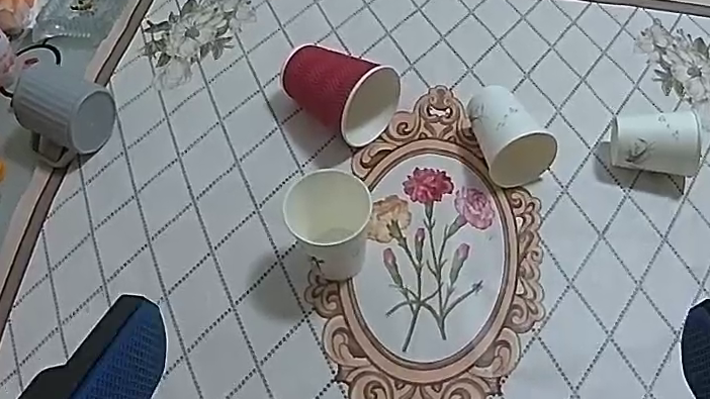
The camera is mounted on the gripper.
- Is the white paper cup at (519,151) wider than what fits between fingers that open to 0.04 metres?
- Yes.
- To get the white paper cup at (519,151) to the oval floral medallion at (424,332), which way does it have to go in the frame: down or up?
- Down.
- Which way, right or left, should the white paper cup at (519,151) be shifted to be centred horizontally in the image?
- Left.
